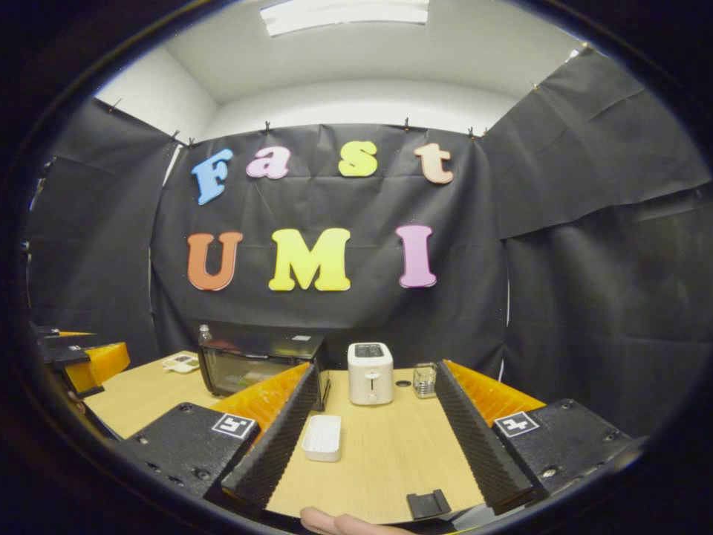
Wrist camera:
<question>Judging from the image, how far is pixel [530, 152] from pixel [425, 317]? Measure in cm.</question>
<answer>approx 98.2 cm</answer>
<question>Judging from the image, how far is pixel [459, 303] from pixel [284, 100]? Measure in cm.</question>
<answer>approx 178.0 cm</answer>
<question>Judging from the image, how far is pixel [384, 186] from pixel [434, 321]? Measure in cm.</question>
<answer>approx 75.7 cm</answer>
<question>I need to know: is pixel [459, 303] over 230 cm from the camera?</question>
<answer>No.</answer>
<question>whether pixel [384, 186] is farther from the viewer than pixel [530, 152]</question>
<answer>Yes.</answer>
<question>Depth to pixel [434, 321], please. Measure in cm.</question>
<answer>I'd estimate 99.0 cm.</answer>
